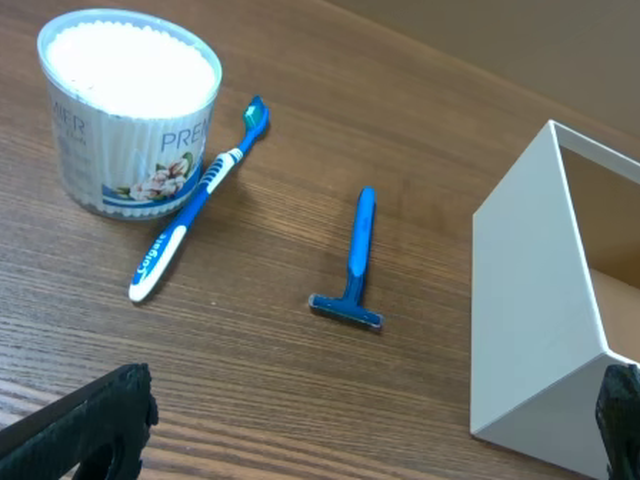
| the container near column 122, row 150 len (centimeters) | 10.8 |
| depth to the container near column 122, row 150 (centimeters) | 22.0 |
